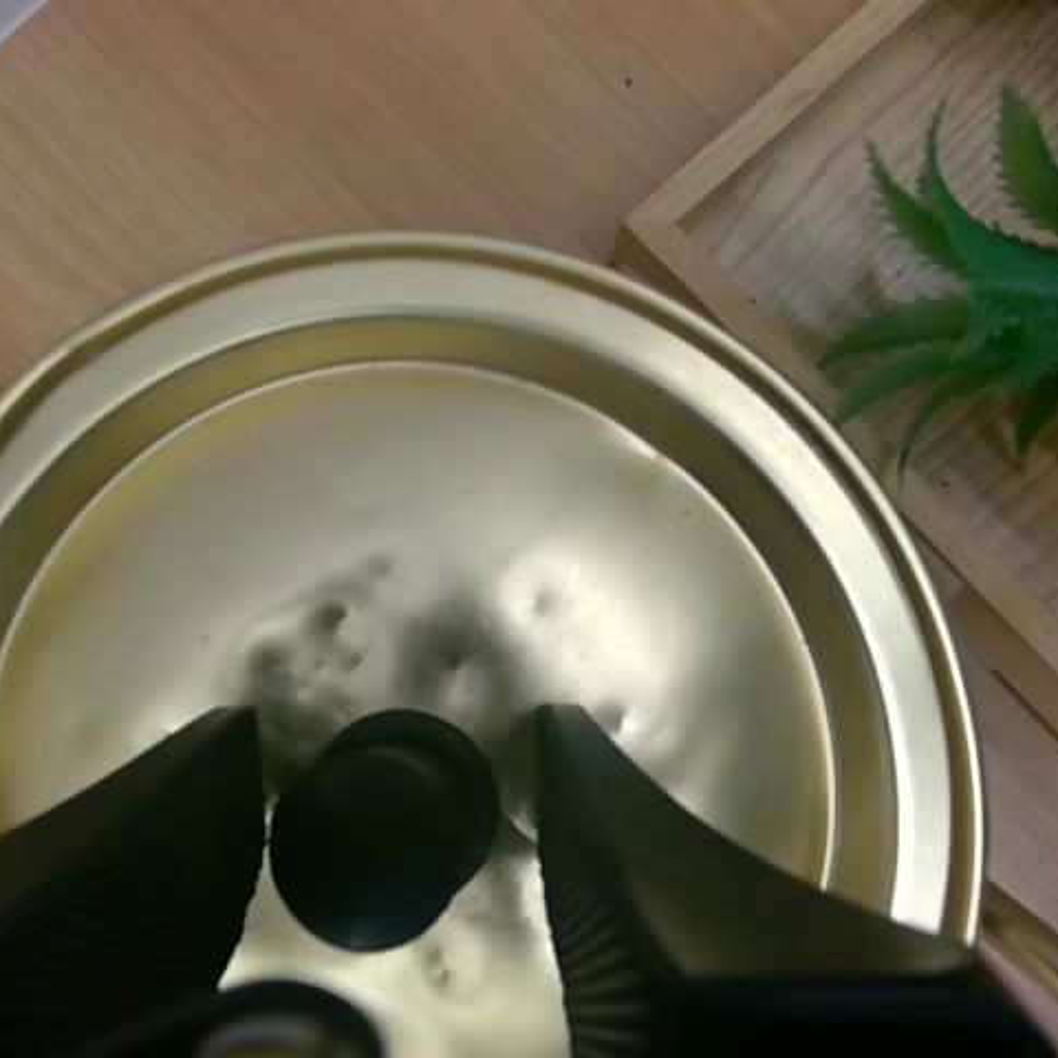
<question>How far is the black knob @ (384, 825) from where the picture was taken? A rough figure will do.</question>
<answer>4 in</answer>
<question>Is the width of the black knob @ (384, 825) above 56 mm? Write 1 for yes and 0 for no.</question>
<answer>0</answer>
